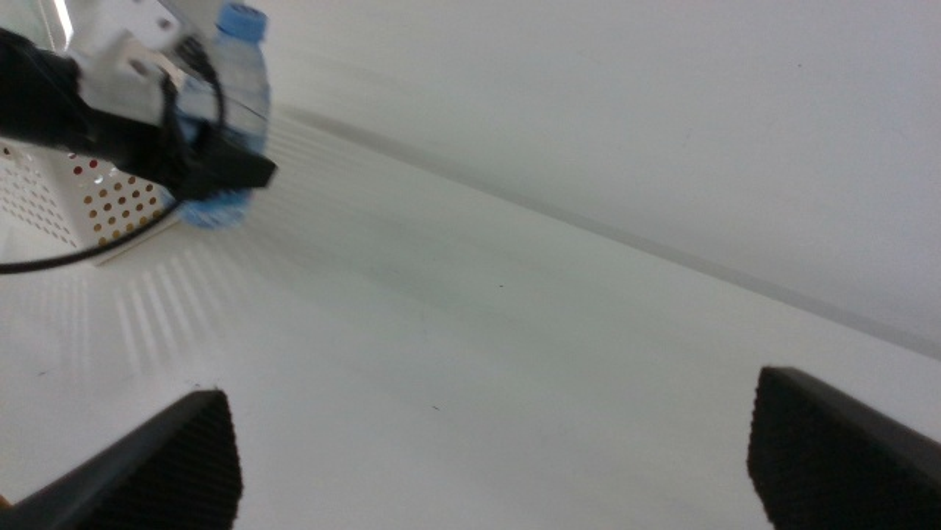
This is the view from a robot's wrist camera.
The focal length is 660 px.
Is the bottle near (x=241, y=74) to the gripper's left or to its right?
left
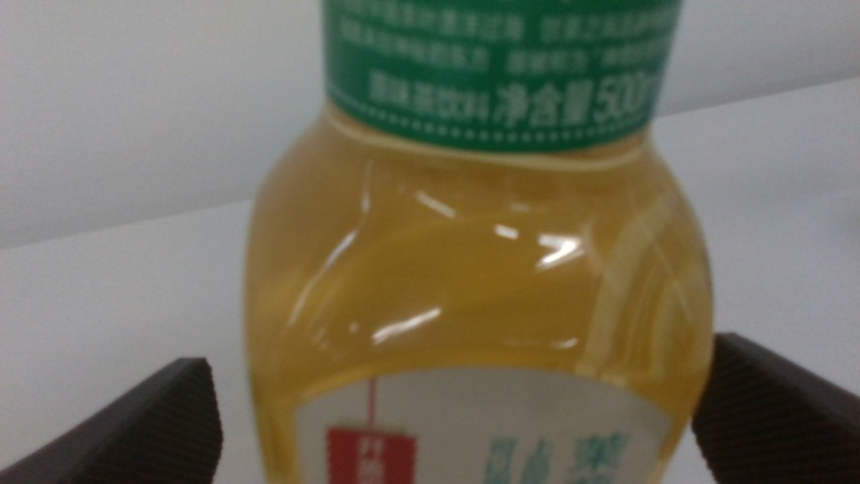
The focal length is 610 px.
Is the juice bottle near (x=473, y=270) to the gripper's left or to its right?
right
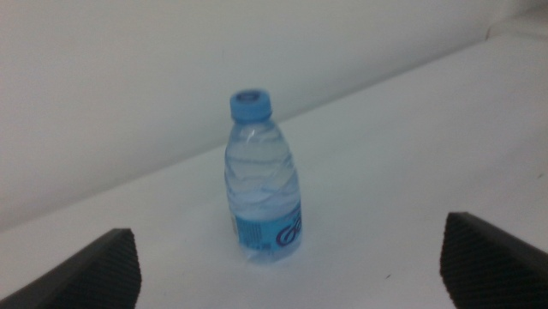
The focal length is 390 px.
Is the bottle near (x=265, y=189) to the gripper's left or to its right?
left
